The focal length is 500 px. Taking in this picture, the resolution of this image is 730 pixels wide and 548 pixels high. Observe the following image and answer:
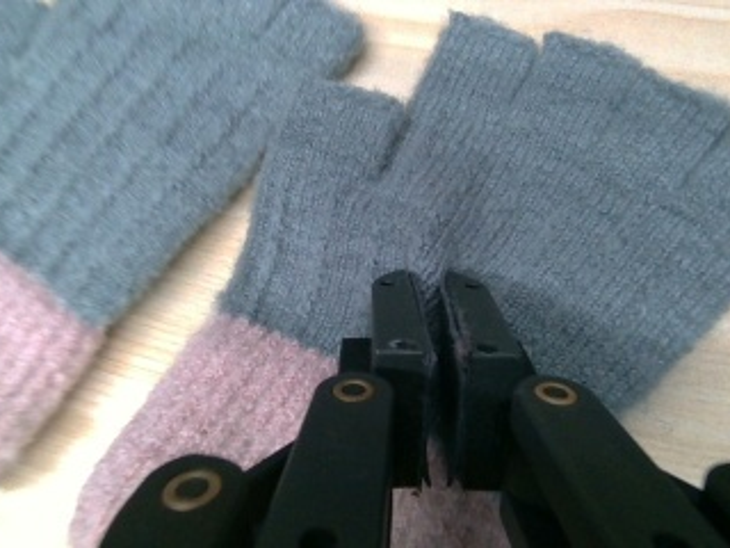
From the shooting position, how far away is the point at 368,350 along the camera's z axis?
8.4 cm

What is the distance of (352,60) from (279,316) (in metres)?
0.078

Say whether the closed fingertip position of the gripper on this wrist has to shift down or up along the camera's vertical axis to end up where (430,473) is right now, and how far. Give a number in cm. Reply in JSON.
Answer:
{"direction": "down", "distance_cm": 2.6}

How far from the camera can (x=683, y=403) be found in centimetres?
10.6

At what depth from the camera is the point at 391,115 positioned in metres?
0.102

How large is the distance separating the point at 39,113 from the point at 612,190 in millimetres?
127

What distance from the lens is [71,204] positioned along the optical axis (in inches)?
4.16

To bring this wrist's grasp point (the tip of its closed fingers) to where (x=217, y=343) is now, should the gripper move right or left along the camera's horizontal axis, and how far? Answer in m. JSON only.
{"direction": "left", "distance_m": 0.038}

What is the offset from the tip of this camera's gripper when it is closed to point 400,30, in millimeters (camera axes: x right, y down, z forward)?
(-2, -73, 23)

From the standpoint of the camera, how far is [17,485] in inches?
4.86

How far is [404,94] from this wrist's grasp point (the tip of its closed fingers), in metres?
0.057

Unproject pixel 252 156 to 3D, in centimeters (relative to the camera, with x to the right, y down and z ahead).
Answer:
(-2.4, -2.5, 10.7)

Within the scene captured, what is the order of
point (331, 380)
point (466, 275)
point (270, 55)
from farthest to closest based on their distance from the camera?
point (270, 55) > point (466, 275) > point (331, 380)

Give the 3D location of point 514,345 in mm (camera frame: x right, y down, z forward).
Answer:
(21, 10, 70)

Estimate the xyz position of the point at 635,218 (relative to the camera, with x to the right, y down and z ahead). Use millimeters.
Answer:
(50, -10, 91)

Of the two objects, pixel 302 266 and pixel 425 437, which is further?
pixel 302 266

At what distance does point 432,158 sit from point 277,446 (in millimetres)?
61

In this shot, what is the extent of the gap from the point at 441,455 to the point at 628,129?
71mm

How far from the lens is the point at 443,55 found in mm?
110

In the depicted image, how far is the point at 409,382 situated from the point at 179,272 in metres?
0.082

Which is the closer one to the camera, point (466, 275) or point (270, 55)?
point (466, 275)

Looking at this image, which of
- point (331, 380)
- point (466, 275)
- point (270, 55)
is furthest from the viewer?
point (270, 55)

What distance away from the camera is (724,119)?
9.2 centimetres

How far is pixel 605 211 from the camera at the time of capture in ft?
0.301

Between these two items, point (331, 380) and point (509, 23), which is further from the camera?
point (509, 23)

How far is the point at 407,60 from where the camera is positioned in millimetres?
133
